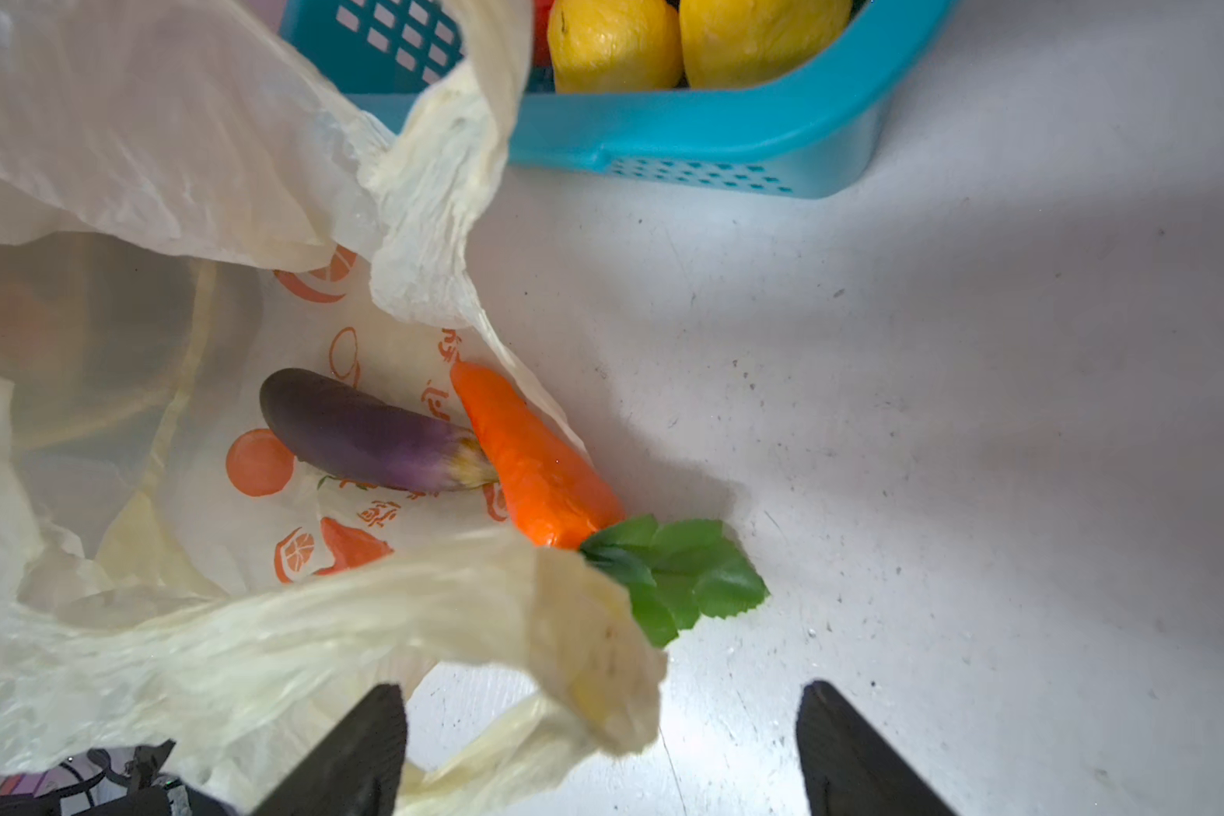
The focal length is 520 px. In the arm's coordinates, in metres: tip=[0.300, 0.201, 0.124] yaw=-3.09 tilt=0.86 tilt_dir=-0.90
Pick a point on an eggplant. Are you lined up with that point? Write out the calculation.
Eggplant: pixel (368, 440)
Where the gripper would land if lowered vertically: (771, 615)
Error right in the image ≈ -0.198 m
Error up in the image ≈ 0.073 m
Image right, in the arm's axes = (cos(yaw), sin(yaw)) = (cos(-3.09), sin(-3.09)) = (-0.999, -0.052)
Image up, in the arm's axes = (-sin(yaw), cos(yaw)) = (0.052, -0.999)
Move = error right × image right + error up × image up = -0.198 × (-0.999, -0.052) + 0.073 × (0.052, -0.999) = (0.202, -0.063) m
Target = tip + move = (0.300, 0.201) + (0.202, -0.063) = (0.502, 0.138) m
Distance to move = √(0.202² + (-0.063)²) = 0.212 m
Lined up (within 0.02 m)? 0.212 ≥ 0.02, so no
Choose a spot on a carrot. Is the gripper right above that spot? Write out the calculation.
Carrot: pixel (537, 464)
Where the gripper would land if lowered vertically: (771, 615)
Error right in the image ≈ -0.077 m
Error up in the image ≈ 0.053 m
Image right, in the arm's axes = (cos(yaw), sin(yaw)) = (cos(-3.09), sin(-3.09)) = (-0.999, -0.052)
Image up, in the arm's axes = (-sin(yaw), cos(yaw)) = (0.052, -0.999)
Move = error right × image right + error up × image up = -0.077 × (-0.999, -0.052) + 0.053 × (0.052, -0.999) = (0.080, -0.049) m
Target = tip + move = (0.300, 0.201) + (0.080, -0.049) = (0.380, 0.152) m
Distance to move = √(0.080² + (-0.049)²) = 0.094 m
Lined up (within 0.02 m)? 0.094 ≥ 0.02, so no
